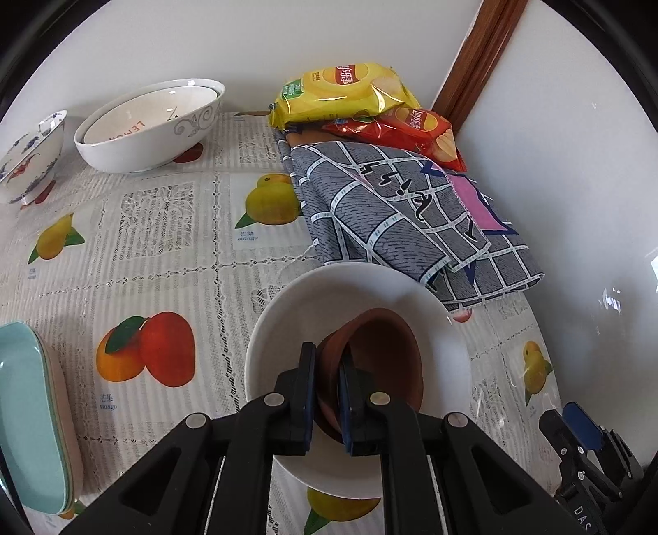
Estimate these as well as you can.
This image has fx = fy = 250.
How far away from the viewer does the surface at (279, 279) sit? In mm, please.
The depth is 191 mm.
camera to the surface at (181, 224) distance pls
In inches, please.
The camera is 7.6 in from the surface at (181, 224).
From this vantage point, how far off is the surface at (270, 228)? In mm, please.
Looks like 213 mm.
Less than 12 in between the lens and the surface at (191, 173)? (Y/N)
Y
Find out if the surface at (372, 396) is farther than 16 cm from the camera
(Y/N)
N
